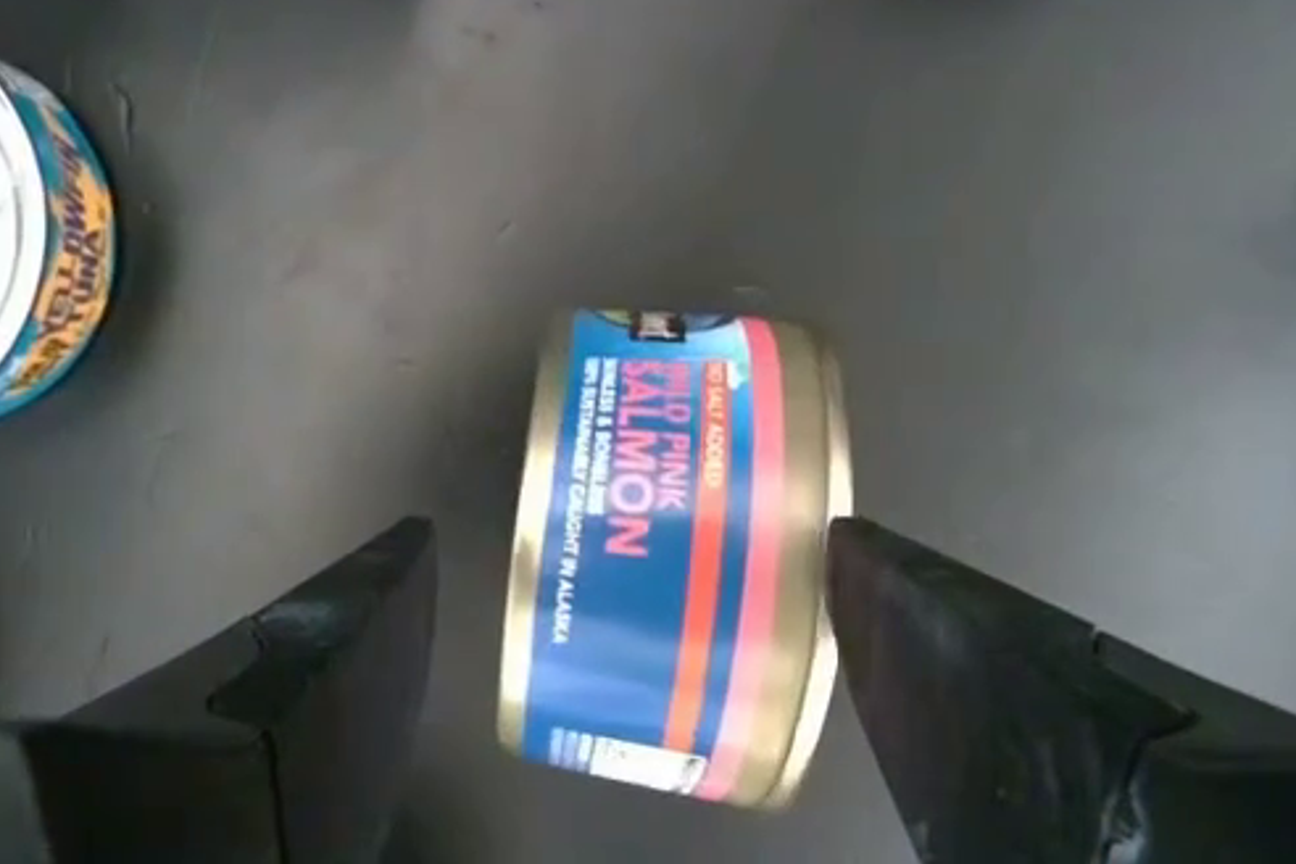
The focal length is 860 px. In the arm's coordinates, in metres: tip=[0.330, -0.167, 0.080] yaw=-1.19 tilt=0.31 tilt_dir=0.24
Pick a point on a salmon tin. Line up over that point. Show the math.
Salmon tin: at (670, 654)
Going straight down, the gripper lands at: (601, 541)
Offset right in the image ≈ 0.010 m
Offset up in the image ≈ -0.016 m
Image right, in the arm's axes = (cos(yaw), sin(yaw)) = (cos(-1.19), sin(-1.19)) = (0.372, -0.928)
Image up, in the arm's axes = (-sin(yaw), cos(yaw)) = (0.928, 0.372)
Move = offset right × image right + offset up × image up = 0.010 × (0.372, -0.928) + (-0.016) × (0.928, 0.372) = (-0.011, -0.015) m
Target = tip + move = (0.330, -0.167) + (-0.011, -0.015) = (0.319, -0.182) m
Distance to move = √((-0.011)² + (-0.015)²) = 0.019 m
Lined up to begin with (within 0.02 m)? 0.019 < 0.02, so yes
